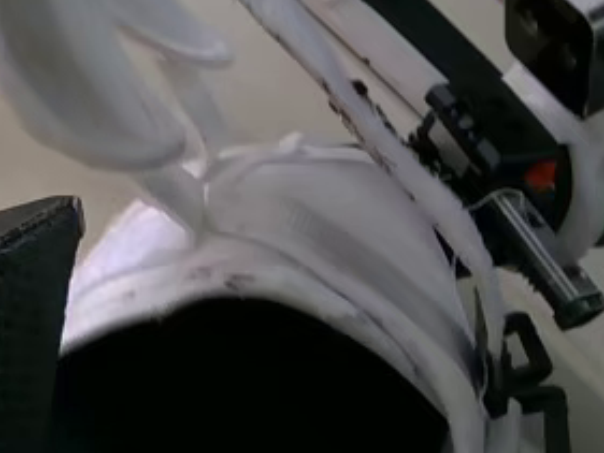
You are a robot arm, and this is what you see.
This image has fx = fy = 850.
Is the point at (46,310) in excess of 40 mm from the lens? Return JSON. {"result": true}
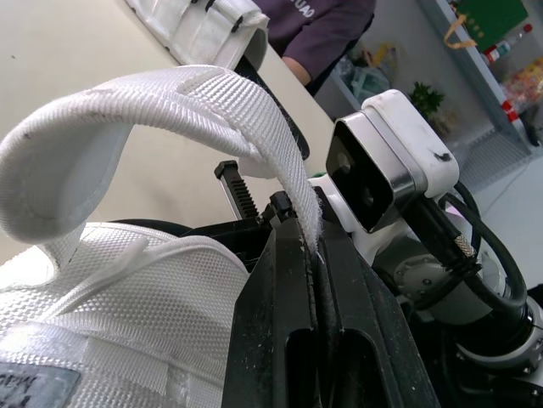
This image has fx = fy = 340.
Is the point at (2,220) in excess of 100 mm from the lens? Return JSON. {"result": false}
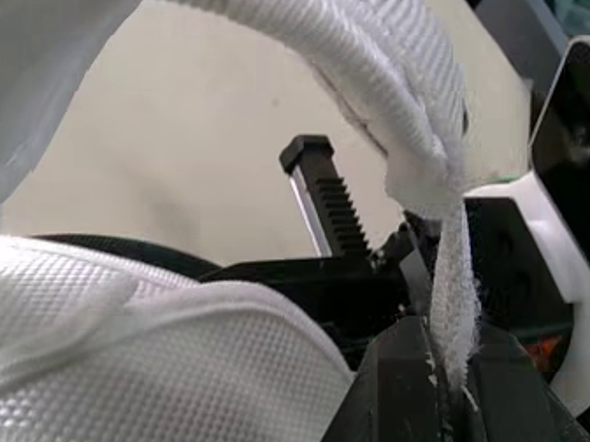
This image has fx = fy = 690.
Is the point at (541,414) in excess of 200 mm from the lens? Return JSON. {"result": false}
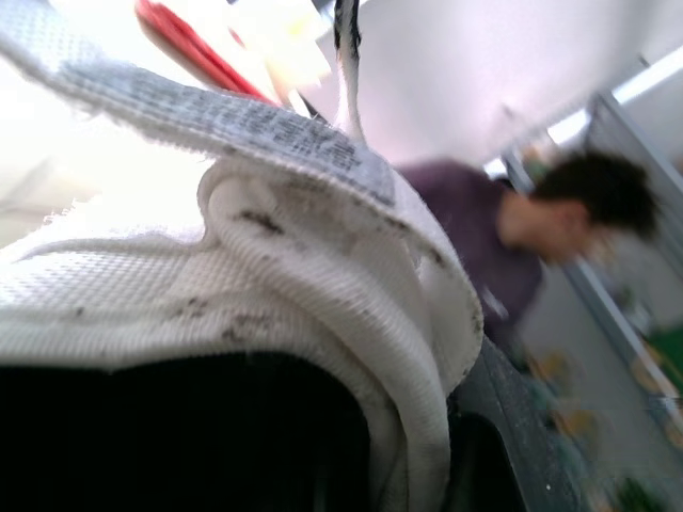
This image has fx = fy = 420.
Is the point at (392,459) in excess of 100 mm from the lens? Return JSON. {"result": false}
